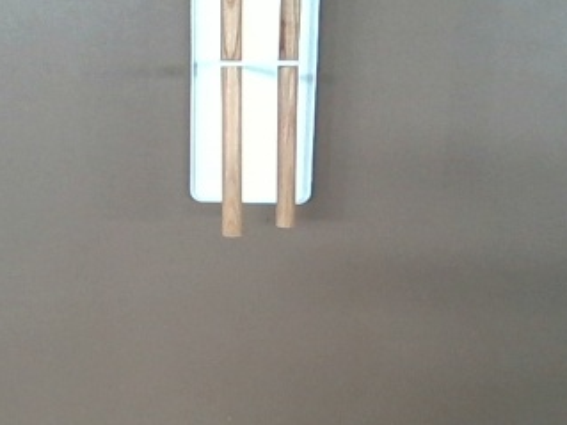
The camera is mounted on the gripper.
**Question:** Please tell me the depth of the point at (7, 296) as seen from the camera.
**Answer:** about 626 mm

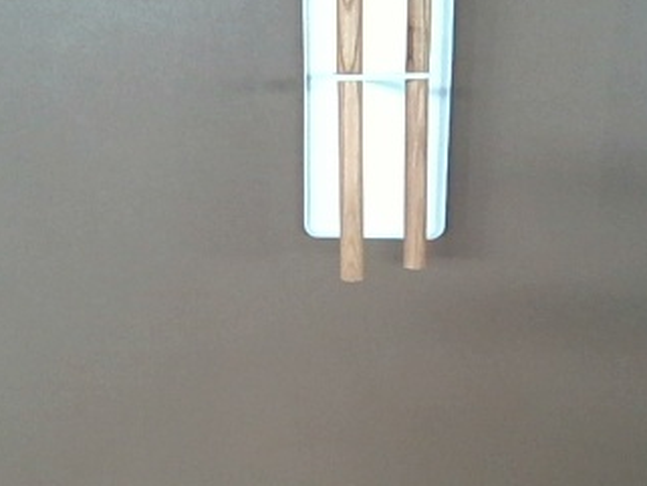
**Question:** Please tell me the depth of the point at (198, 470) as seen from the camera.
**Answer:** about 654 mm

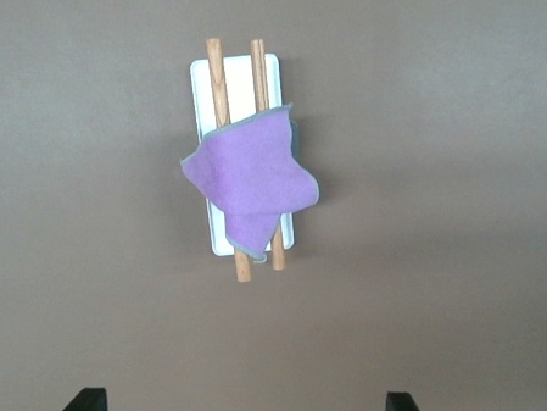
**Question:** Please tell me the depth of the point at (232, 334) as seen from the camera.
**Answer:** about 635 mm

